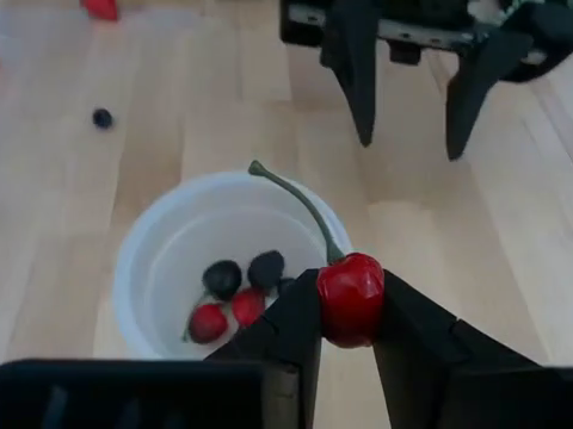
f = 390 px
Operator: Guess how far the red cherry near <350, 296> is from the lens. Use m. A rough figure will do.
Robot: About 0.09 m.
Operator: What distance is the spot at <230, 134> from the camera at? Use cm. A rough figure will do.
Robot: Looks like 33 cm.
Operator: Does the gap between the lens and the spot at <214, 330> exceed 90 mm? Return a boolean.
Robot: True
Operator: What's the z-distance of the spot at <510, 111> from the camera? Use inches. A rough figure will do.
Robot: Roughly 14 in.
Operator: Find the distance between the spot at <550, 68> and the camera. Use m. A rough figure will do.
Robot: 0.25 m, roughly.
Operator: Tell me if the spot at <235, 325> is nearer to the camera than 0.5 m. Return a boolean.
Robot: True
